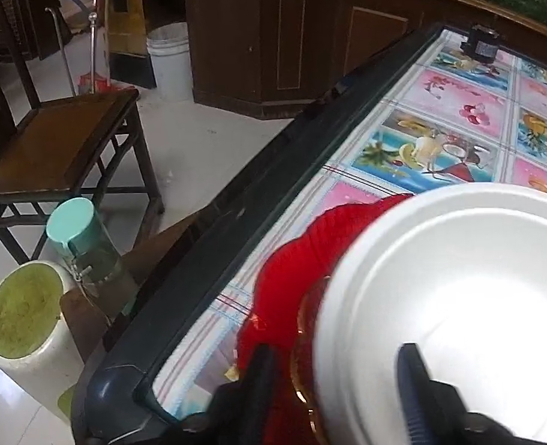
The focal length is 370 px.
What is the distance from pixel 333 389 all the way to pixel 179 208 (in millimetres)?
1217

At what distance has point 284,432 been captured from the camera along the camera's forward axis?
11.8 centimetres

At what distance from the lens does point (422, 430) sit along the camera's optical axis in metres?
0.070

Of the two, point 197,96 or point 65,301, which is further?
point 197,96

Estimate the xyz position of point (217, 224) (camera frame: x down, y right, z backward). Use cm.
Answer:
(0.1, -3.8, -25.0)

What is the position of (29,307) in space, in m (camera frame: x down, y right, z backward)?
(0.152, -0.499, -0.610)

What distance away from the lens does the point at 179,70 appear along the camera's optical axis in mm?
1669

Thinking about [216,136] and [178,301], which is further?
[216,136]

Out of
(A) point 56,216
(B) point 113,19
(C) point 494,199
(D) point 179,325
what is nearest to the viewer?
(C) point 494,199

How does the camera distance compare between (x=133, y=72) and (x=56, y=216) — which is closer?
(x=56, y=216)

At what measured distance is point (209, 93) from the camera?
167.2 centimetres

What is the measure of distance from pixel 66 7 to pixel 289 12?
113.09 inches

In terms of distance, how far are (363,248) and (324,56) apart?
4.935 feet

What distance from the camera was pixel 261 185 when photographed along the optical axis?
0.901 ft

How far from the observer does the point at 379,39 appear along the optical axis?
4.118ft

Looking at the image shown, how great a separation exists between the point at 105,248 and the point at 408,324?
0.334 m

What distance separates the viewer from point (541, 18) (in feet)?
2.956

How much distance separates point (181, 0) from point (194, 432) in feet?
6.711

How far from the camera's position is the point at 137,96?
918 mm

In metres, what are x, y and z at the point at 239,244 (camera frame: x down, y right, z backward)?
(0.014, -0.022, -0.236)

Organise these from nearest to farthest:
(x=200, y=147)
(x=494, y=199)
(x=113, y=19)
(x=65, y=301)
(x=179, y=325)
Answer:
(x=494, y=199) < (x=179, y=325) < (x=65, y=301) < (x=200, y=147) < (x=113, y=19)

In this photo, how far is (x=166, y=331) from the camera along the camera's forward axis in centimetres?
19.5

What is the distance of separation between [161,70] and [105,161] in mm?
1031
